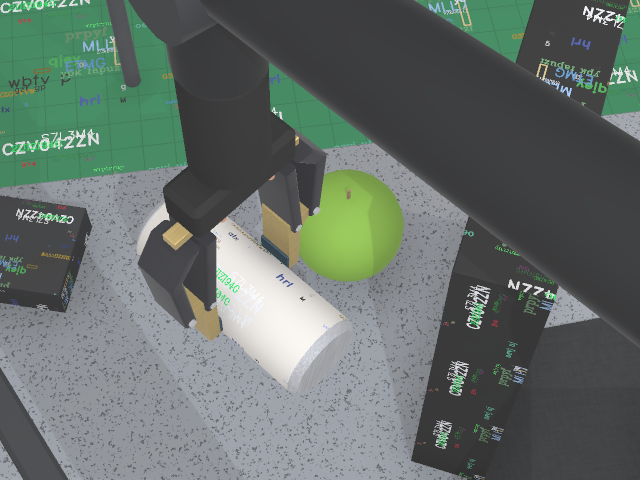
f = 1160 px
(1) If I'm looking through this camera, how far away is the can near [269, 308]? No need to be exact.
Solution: I'd estimate 65 cm.
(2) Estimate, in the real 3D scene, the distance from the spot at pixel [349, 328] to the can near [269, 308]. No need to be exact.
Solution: That's roughly 5 cm.
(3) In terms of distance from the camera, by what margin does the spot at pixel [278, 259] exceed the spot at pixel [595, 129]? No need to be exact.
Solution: Looks like 39 cm.
